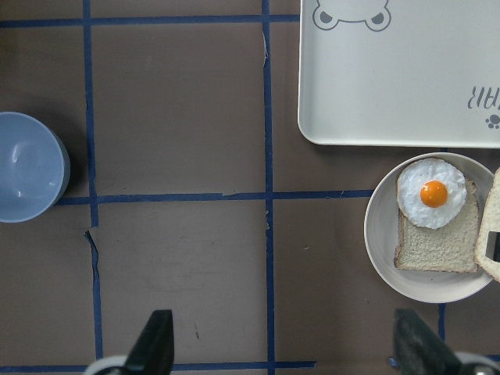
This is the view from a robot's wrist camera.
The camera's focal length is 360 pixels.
the on-screen vertical direction for getting the egg to the bread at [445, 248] is down
Sliding the plate at [431, 287] over to the egg would move it in the image in this vertical direction: up.
To be horizontally centred in the photo, the plate at [431, 287] would need to move left.
To be horizontally centred in the photo, the egg would need to move left.
